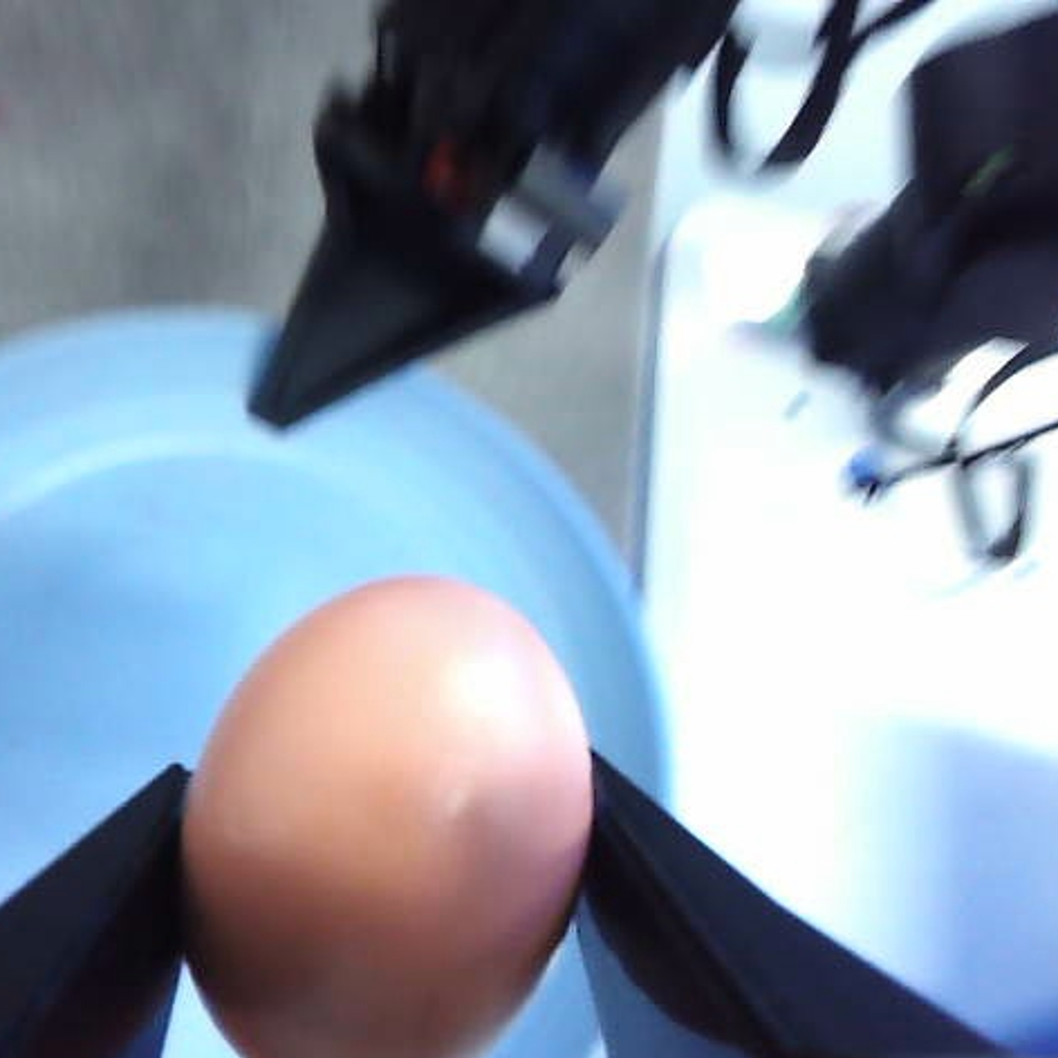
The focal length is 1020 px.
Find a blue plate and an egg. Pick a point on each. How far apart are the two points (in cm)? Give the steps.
Blue plate: pixel (5, 606), depth: about 29.8 cm
Egg: pixel (391, 808), depth: about 8.7 cm
Offset in the image plane: about 11.4 cm
Depth offset = 29.8 - 8.7 = 21.1 cm
Distance = sqrt(offset in the image plane^2 + depth offset^2) = sqrt(11.4^2 + 21.1^2) = 24.0 cm
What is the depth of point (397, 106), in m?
0.21
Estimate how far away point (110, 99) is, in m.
0.37
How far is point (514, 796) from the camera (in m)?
0.09
